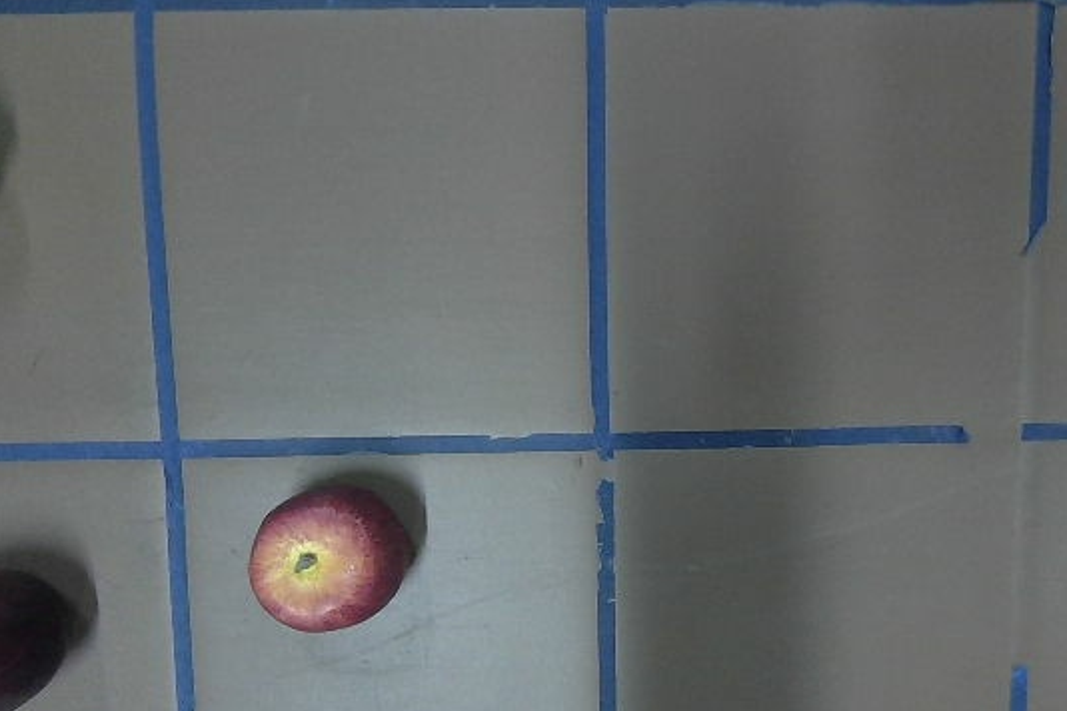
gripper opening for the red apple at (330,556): 7.9 centimeters
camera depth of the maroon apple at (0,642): 46.0 centimeters
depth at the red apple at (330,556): 45.8 centimeters
